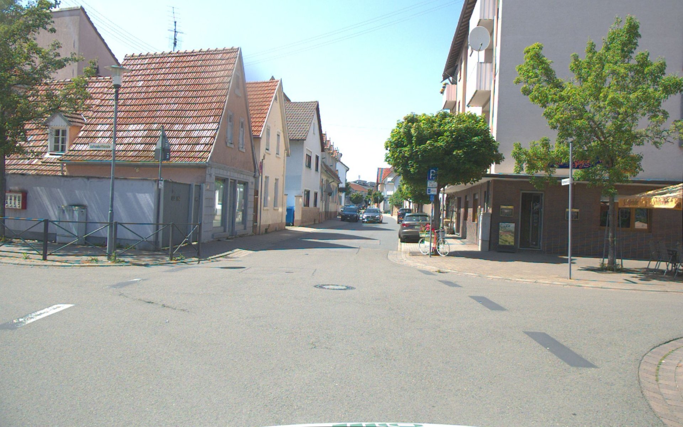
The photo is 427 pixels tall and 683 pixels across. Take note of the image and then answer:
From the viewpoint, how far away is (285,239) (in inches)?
1054

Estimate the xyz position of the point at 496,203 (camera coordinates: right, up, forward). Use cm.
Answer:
(594, 24, 2279)

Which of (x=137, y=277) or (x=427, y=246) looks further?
(x=427, y=246)

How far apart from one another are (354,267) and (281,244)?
8368mm

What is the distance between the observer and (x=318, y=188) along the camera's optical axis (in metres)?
48.5

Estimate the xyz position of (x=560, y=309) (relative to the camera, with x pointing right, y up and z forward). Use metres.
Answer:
(3.44, -1.53, 9.27)

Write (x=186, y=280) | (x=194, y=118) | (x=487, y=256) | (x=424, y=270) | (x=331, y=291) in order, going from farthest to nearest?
(x=194, y=118)
(x=487, y=256)
(x=424, y=270)
(x=186, y=280)
(x=331, y=291)

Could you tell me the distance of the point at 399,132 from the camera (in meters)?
21.5

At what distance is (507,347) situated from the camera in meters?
6.49

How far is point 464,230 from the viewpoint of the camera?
3256cm

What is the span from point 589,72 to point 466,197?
51.9ft

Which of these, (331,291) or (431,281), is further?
(431,281)

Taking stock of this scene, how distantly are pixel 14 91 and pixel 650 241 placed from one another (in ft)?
64.7

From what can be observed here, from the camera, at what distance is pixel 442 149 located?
1982 centimetres

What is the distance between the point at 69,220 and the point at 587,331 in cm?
1497

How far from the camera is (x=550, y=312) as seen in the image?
880cm

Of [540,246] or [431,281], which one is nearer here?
[431,281]

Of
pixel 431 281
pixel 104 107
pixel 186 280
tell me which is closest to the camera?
pixel 186 280

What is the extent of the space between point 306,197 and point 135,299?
34812 millimetres

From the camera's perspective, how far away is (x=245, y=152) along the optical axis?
25.5 m

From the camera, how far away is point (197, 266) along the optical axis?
563 inches

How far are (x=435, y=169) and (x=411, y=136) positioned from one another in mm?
1425

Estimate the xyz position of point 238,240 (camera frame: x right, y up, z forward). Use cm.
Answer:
(-438, -118, 2324)
